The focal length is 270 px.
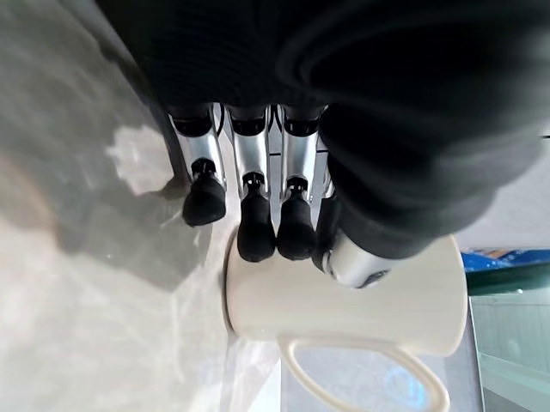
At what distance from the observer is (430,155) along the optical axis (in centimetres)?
5.2

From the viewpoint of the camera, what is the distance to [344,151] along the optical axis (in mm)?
63

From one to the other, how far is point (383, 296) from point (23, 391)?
0.515 ft

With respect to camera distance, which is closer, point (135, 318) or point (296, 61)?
point (296, 61)

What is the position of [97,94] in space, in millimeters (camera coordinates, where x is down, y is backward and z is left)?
(-36, -74, 51)

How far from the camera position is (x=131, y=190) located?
0.292ft

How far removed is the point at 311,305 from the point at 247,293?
0.142ft

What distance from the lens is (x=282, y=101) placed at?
0.09 metres

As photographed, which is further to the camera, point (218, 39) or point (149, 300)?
point (149, 300)

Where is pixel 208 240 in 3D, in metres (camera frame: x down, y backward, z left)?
(0.011, -0.156, 0.042)

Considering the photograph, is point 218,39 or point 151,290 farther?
point 151,290

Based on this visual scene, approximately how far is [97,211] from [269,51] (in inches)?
2.47

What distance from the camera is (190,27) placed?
0.223 ft

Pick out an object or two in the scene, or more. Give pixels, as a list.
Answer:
- cup (344, 299)

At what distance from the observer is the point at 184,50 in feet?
0.24

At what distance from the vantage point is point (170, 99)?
91 mm

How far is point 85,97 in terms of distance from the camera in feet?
0.23
